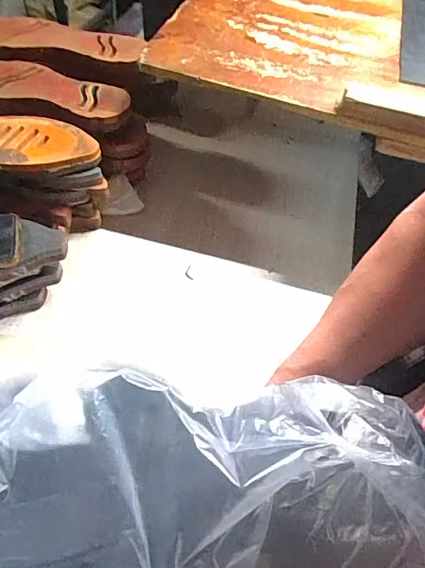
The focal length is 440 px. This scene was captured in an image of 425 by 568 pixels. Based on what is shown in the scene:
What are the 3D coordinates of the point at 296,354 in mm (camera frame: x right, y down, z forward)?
(71, 60, 367)

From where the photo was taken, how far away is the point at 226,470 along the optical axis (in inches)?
8.22

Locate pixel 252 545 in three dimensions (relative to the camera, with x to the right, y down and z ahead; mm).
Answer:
(20, 130, 220)

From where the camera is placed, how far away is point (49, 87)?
0.634 metres

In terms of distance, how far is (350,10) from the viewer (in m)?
0.705

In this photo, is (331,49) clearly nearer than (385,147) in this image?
No

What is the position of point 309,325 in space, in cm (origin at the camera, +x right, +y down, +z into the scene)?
(13.3, 5.6, 59.5)

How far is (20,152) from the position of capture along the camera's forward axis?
540 mm

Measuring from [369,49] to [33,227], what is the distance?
0.537 meters

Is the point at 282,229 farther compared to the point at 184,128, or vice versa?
the point at 184,128

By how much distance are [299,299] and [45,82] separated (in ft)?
1.606

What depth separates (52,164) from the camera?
1.763ft

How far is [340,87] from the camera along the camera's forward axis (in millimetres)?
562

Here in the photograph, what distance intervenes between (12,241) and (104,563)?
392 millimetres

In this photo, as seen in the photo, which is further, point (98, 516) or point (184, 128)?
point (184, 128)

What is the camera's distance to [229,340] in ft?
1.958

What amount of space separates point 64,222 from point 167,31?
315 millimetres

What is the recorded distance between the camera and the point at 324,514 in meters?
0.224

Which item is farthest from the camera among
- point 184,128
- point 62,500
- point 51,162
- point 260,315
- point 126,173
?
point 184,128

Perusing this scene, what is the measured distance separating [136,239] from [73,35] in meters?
0.367

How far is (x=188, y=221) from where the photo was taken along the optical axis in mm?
669

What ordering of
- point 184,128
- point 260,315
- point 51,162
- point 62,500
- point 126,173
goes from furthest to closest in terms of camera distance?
point 184,128, point 126,173, point 260,315, point 51,162, point 62,500

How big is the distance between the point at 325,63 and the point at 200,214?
0.914 feet
